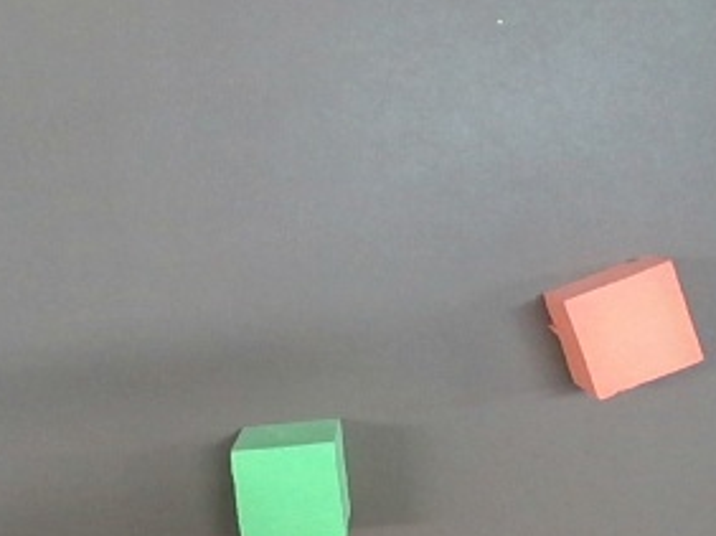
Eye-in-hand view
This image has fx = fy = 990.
Of the green cube at x=290, y=478 or the orange block at x=623, y=323, which would a left-moving sweep hit last?
A. the orange block B. the green cube
B.
A lid slides in horizontally and hides the orange block at x=623, y=323 only after hiding the green cube at x=290, y=478. From which side of the image does it enter: left or right?
A. right B. left
B.
